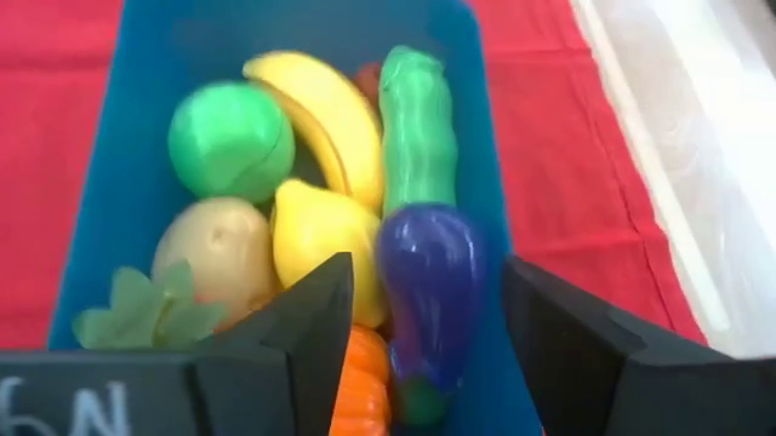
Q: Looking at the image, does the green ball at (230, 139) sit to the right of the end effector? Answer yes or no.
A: no
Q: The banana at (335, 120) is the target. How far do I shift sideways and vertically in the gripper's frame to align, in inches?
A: left 1.3, up 1.4
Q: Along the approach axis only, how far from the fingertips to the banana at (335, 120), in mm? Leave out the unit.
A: 72
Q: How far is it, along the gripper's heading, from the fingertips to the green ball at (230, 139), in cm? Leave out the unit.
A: 4.9
